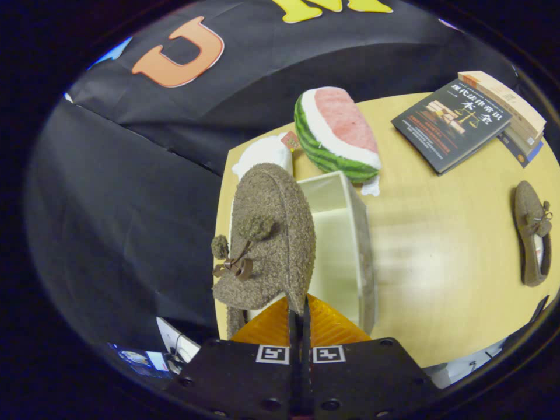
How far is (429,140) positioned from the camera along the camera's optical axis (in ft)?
0.851

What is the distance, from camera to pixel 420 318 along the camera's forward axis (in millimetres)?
211

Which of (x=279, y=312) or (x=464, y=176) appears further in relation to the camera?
(x=464, y=176)

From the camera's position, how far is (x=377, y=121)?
0.396 meters

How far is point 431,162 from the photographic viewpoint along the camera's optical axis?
0.844 feet

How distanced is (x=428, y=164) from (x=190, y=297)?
1.182m

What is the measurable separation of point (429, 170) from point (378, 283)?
0.286m

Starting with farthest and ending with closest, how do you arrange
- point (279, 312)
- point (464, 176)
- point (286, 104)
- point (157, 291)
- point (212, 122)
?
1. point (157, 291)
2. point (212, 122)
3. point (286, 104)
4. point (464, 176)
5. point (279, 312)

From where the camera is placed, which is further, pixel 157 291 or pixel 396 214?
pixel 157 291

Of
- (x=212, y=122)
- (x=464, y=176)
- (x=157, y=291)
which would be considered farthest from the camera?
(x=157, y=291)

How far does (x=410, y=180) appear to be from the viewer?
0.311 m

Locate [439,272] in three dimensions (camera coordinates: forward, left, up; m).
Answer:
(0.225, -0.278, -0.129)

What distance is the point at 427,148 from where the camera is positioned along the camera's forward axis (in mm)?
263

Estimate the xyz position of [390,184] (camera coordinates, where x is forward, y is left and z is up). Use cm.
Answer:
(33.5, -22.4, 6.2)

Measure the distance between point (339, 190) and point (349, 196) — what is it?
0.224ft

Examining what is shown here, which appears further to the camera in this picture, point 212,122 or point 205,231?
point 205,231

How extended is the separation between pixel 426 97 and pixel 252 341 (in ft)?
1.766

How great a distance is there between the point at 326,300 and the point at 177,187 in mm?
823

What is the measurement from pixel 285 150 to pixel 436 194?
35.1 centimetres

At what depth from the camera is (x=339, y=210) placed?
371 mm

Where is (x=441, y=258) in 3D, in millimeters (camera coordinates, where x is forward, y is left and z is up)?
(232, -284, -101)

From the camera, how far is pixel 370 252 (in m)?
0.293

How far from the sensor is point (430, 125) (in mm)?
253
